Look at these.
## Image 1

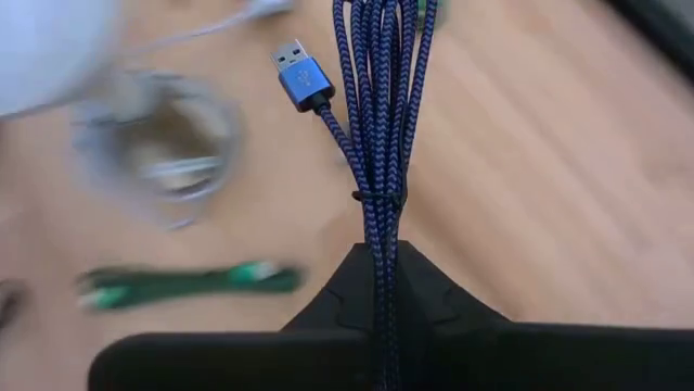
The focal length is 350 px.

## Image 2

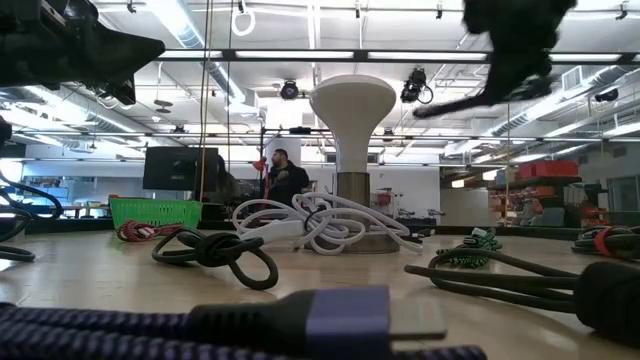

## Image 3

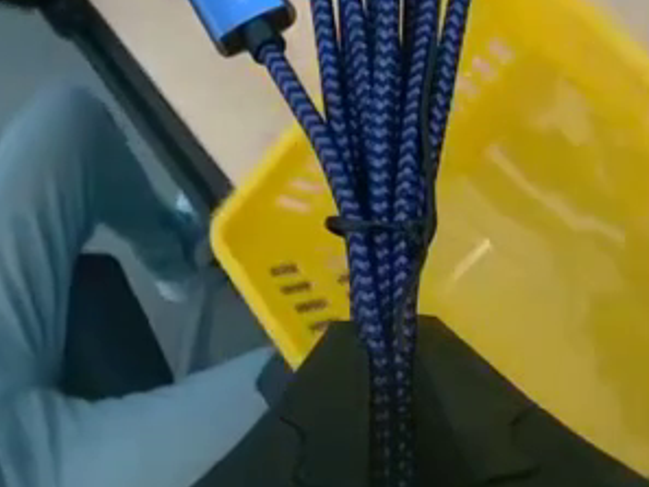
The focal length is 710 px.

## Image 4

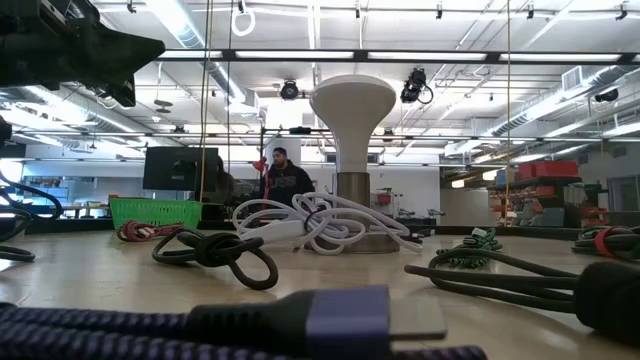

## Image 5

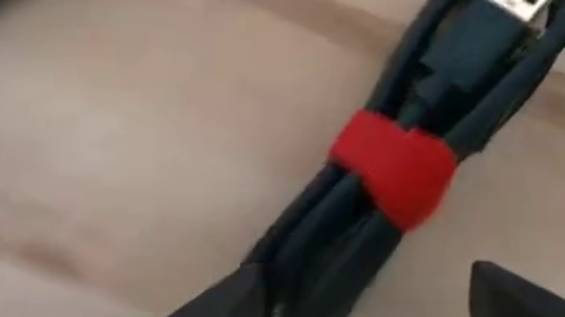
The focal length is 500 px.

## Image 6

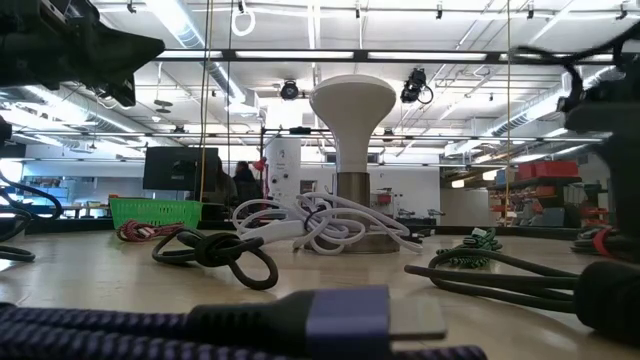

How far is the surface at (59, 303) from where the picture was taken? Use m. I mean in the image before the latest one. 0.141
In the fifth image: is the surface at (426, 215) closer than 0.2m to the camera Yes
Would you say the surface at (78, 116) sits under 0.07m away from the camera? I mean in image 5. No
